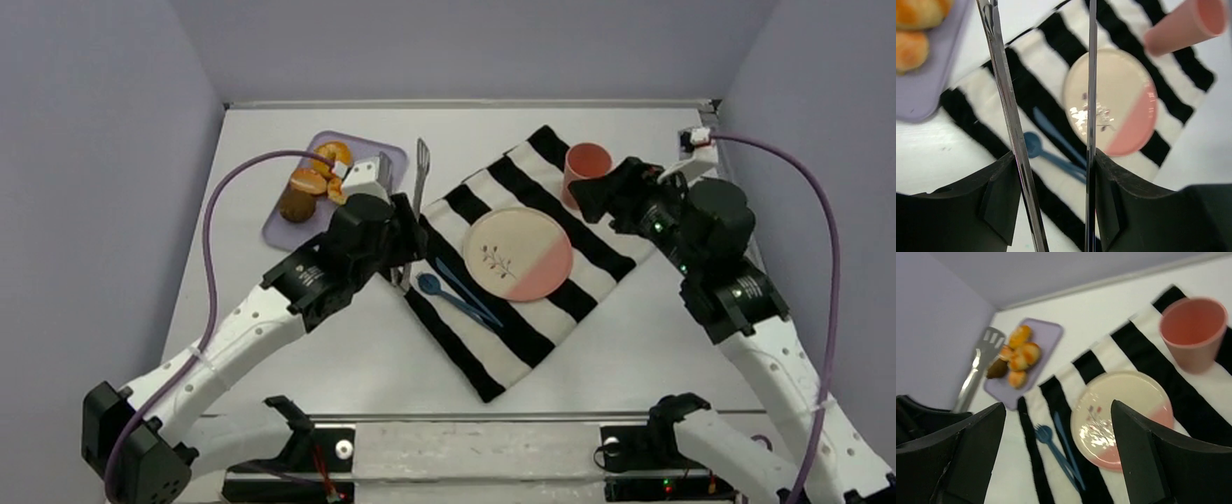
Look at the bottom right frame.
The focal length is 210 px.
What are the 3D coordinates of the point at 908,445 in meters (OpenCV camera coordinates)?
(-0.058, 0.024, 0.076)

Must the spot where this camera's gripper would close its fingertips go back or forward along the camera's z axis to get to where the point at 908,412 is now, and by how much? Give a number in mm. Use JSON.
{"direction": "forward", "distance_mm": 157}

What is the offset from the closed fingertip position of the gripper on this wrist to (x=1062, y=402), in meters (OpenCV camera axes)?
(-0.002, 0.038, 0.370)

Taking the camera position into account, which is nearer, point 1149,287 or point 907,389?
point 1149,287

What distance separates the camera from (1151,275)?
539 millimetres

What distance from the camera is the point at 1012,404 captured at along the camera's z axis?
24.81 inches

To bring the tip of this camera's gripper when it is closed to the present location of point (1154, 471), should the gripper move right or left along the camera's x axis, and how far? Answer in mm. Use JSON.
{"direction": "right", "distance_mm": 39}

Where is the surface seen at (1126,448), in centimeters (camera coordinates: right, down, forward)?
(3.4, 3.8, 11.3)

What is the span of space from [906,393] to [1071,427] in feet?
1.94

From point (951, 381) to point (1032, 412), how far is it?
447mm

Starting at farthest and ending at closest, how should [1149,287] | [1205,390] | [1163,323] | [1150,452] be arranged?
1. [1149,287]
2. [1205,390]
3. [1163,323]
4. [1150,452]

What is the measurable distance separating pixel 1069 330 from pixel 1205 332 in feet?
1.20

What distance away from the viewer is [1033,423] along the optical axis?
53.6cm

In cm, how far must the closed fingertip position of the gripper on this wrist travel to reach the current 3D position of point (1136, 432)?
6.5

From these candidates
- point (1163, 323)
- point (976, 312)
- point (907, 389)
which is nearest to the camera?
point (1163, 323)

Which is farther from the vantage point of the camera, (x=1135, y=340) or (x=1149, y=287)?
(x=1149, y=287)

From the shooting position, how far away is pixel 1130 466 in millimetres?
108

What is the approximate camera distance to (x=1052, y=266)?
25.37 inches

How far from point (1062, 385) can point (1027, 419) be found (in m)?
0.13

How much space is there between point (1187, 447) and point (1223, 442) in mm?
335

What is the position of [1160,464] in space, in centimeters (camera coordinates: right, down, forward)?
(3.4, 3.0, 7.3)

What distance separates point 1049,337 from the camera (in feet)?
2.17

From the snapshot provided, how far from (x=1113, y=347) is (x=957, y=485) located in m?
0.46

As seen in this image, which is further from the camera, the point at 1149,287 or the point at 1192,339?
the point at 1149,287

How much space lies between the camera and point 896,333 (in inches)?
26.11

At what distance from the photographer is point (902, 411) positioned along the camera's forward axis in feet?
0.99

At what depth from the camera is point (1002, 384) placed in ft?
2.27
